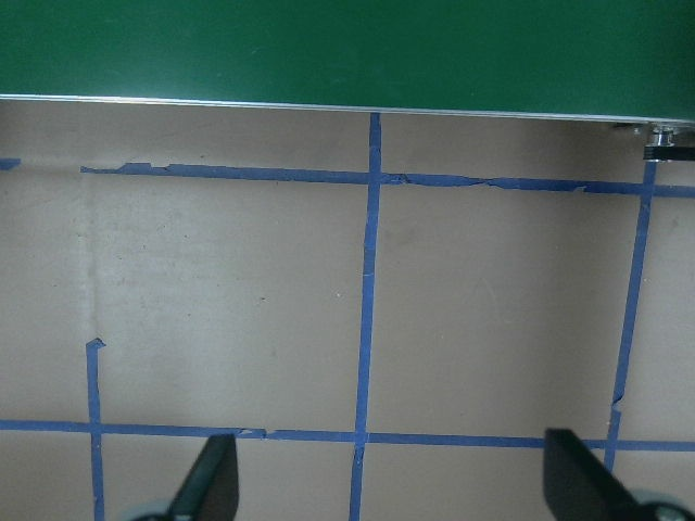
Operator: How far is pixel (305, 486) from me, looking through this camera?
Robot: 48 centimeters
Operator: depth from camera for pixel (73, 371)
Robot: 46 centimeters
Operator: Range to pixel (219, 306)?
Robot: 45 centimeters
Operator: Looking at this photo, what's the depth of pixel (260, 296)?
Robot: 45 centimeters
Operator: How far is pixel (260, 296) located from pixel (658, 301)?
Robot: 36 centimeters
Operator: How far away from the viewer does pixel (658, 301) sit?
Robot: 46 centimeters
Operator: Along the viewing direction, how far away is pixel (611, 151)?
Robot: 43 centimeters
